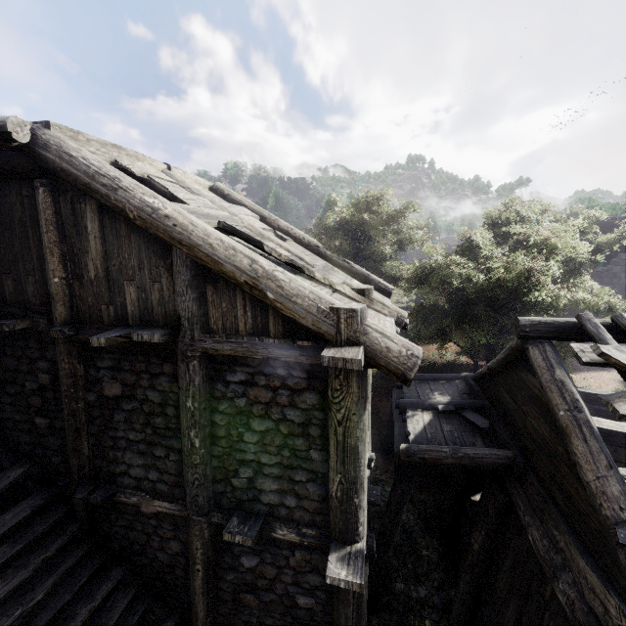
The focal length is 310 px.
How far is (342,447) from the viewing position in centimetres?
431

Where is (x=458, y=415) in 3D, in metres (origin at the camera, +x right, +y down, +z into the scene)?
(3.94, 2.77, 8.49)

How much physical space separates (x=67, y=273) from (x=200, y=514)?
4.46m

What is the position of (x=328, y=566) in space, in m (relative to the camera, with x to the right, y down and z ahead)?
(0.20, 3.37, 4.15)

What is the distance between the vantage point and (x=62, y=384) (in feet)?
17.6

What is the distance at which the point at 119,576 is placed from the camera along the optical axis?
5.53m

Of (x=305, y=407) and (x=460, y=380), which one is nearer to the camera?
(x=305, y=407)

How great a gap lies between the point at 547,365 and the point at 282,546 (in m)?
5.31

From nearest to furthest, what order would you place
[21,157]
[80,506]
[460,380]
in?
1. [21,157]
2. [80,506]
3. [460,380]

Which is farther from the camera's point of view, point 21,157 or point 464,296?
point 464,296

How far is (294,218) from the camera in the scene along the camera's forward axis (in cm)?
6253

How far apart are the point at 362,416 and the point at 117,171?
16.7ft

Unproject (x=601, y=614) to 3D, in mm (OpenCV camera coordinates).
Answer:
(3439, 3602, 3736)

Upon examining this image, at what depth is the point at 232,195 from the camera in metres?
8.96

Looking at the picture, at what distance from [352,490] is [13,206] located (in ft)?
22.8

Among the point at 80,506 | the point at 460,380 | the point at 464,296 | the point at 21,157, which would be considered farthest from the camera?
the point at 464,296

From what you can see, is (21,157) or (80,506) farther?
(80,506)

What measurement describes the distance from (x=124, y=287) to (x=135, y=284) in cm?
21

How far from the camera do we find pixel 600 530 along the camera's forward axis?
402cm

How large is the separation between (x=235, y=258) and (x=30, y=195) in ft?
12.1

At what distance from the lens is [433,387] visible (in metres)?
10.2

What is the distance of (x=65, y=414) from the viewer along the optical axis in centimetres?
547

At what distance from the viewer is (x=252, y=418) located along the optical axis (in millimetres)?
4750
